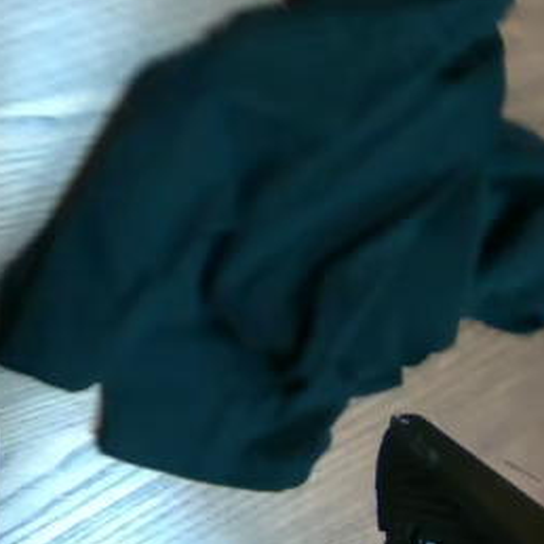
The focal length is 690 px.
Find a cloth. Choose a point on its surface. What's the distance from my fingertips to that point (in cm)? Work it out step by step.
Where the fingertips would meet: at (185, 438), depth: about 9.5 cm
Cloth: at (313, 207), depth: about 34.9 cm
Ahead = object depth - fingertip depth = 34.9 - 9.5 = 25.4 cm
Right of the fingertips: about 6.2 cm
Down from the fingertips: about -2.8 cm
Straight-line distance = sqrt(ahead^2 + right^2 + down^2) = sqrt(25.4^2 + 6.2^2 + (-2.8)^2) = 26.3 cm
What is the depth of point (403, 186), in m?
0.37
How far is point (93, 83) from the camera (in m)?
0.34
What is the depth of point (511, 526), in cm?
6.2
